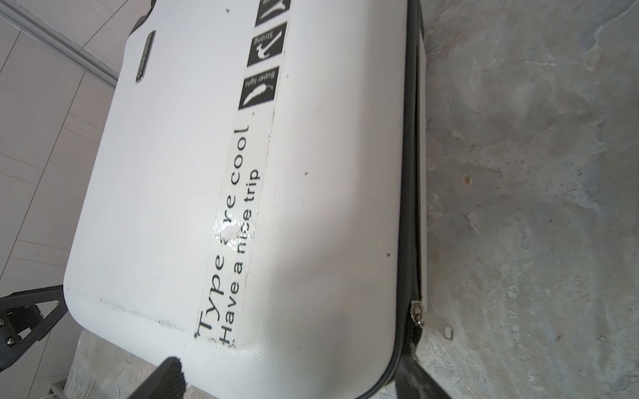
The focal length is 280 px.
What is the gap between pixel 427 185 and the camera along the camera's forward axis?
331 mm

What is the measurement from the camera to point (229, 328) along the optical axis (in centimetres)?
12.8

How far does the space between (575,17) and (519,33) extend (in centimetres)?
4.1

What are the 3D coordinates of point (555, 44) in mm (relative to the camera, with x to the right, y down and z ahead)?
(227, -142, 322)

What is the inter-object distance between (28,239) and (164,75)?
676mm

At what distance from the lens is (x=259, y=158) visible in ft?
0.481

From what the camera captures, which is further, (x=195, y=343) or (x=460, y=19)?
(x=460, y=19)

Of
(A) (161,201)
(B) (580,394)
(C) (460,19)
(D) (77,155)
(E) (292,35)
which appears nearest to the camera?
(E) (292,35)

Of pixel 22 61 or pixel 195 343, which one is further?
pixel 22 61

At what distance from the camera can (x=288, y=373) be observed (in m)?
0.122

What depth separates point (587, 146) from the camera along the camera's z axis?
27.9cm

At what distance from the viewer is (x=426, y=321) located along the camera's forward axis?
0.285 meters

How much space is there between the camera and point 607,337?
0.232 metres

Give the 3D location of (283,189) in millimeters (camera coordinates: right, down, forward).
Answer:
(-19, -4, 136)

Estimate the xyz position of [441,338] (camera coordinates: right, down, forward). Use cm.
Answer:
(11.0, 12.2, 27.5)

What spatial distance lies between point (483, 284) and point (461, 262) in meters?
0.025

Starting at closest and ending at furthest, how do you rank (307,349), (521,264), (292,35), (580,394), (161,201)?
(307,349) < (292,35) < (161,201) < (580,394) < (521,264)

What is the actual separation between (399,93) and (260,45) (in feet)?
0.284

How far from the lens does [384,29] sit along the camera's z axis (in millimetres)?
169

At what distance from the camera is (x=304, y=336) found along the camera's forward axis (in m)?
0.123

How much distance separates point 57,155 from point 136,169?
665 millimetres

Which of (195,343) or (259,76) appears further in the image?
(259,76)

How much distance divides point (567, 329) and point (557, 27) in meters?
0.271
